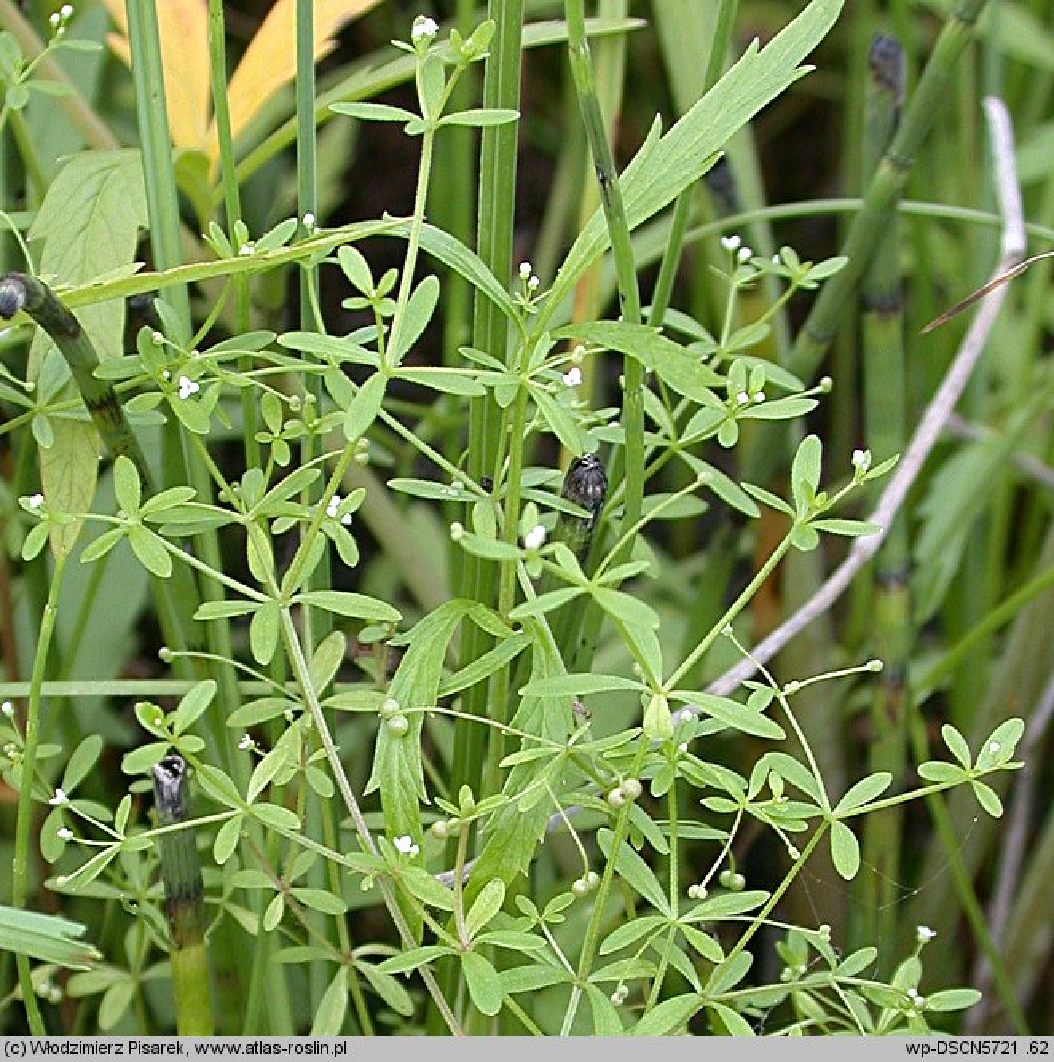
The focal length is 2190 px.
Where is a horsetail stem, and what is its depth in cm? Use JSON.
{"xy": [893, 546], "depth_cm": 42.1}
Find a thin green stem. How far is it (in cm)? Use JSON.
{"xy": [26, 783], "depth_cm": 30.7}
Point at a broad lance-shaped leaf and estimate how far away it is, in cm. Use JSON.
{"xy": [80, 255], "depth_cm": 32.9}
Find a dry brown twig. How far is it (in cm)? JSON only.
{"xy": [928, 416], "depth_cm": 40.7}
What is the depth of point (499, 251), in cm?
31.2
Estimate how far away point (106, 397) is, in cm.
31.3
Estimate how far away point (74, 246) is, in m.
0.330
